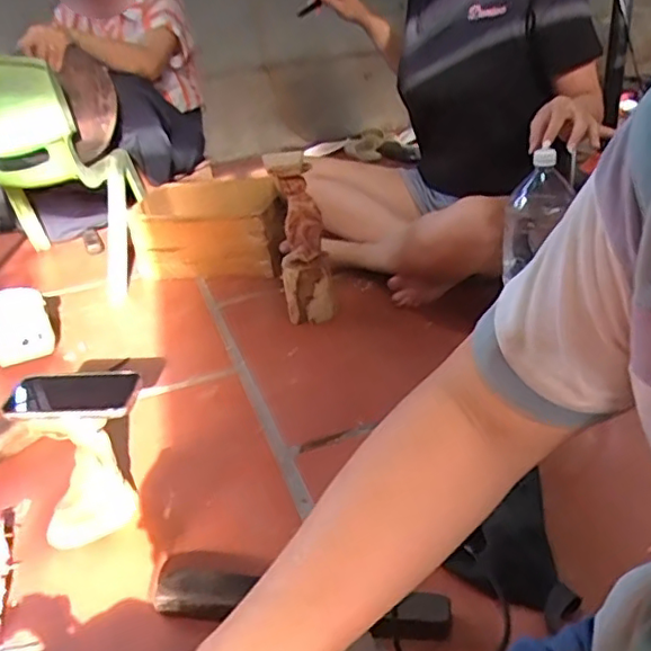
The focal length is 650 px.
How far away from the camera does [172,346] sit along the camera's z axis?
117.7 centimetres

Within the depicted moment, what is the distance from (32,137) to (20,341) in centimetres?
37.3

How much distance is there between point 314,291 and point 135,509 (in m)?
0.504

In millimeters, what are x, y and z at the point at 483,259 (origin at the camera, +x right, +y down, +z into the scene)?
(250, -104, 1028)

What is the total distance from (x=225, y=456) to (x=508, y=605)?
1.350ft

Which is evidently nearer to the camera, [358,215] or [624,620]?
[624,620]

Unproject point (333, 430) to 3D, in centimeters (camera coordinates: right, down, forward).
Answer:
(1.2, 15.2, 94.2)

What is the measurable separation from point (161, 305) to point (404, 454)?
105.2cm

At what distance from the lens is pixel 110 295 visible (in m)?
1.353

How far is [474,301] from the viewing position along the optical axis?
3.964ft

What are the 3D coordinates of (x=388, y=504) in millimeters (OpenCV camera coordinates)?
(33, 93, 340)

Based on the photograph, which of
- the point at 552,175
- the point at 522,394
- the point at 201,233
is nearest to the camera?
the point at 522,394

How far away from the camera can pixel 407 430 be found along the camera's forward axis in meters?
0.359

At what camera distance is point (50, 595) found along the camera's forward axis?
716 mm

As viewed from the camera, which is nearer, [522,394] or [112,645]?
[522,394]

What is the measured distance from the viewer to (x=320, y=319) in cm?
119.3

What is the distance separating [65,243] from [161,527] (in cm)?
106.3

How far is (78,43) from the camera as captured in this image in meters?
1.218

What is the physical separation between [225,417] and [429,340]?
1.234 ft

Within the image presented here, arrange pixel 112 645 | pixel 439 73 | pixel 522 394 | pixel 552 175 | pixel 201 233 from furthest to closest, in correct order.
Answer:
pixel 201 233 → pixel 439 73 → pixel 552 175 → pixel 112 645 → pixel 522 394

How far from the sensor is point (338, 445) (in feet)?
3.009

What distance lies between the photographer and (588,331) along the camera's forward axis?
11.75 inches

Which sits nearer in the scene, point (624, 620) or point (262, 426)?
point (624, 620)
